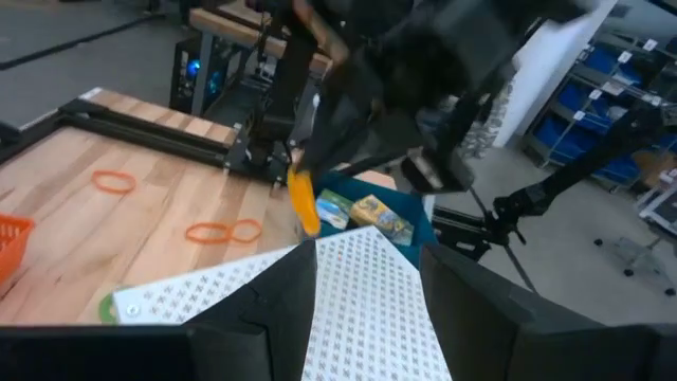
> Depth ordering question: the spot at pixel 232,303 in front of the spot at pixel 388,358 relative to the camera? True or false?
True.
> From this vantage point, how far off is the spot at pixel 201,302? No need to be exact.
About 12 inches.
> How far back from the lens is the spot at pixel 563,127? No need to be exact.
About 175 inches.
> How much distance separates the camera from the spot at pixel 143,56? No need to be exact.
About 123 inches.
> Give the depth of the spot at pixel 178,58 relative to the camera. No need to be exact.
About 93 inches.
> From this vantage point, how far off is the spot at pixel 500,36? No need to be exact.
About 8 inches.
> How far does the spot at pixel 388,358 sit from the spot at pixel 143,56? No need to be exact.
About 143 inches.
